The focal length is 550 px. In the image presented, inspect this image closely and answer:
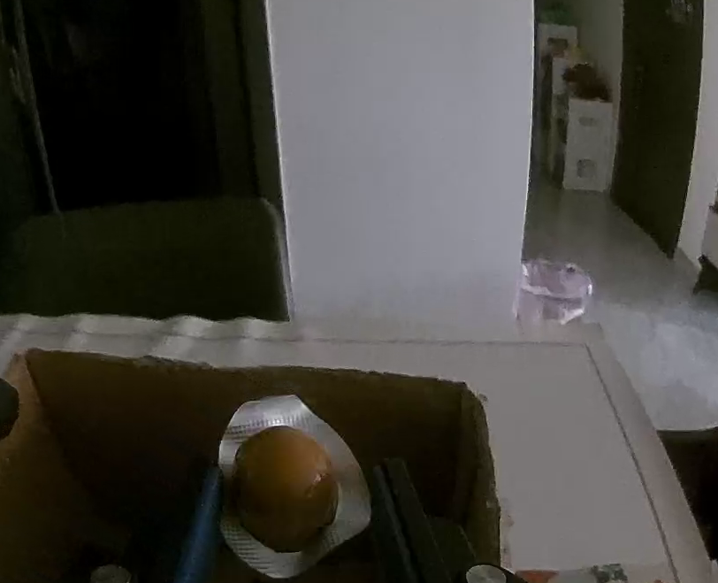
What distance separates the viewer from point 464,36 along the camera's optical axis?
1.105 meters

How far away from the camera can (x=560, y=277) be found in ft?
5.489

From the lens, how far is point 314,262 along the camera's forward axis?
4.533 feet

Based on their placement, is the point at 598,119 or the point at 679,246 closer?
the point at 679,246

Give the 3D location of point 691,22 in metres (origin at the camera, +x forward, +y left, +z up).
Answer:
(2.006, -1.603, 1.281)

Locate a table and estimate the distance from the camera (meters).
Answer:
[554, 427], 0.412 meters

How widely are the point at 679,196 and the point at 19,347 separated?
8.877 feet

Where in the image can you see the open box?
(112, 427)

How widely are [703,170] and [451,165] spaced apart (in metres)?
1.577

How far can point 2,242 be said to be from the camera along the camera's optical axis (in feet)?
4.994

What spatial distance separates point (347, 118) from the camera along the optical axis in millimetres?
1205

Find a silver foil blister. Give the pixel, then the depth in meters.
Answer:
(289, 489), 0.107 meters

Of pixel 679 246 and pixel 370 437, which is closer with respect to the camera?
pixel 370 437

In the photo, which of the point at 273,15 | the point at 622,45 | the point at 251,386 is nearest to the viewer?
the point at 251,386

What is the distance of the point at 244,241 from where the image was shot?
59.0 cm

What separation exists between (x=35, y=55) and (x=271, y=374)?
151.3cm

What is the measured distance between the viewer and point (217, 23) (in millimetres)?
1209

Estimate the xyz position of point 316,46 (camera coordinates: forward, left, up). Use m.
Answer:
(1.124, 0.083, 0.544)

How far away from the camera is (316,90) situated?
1172mm

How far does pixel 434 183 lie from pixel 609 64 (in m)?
2.462
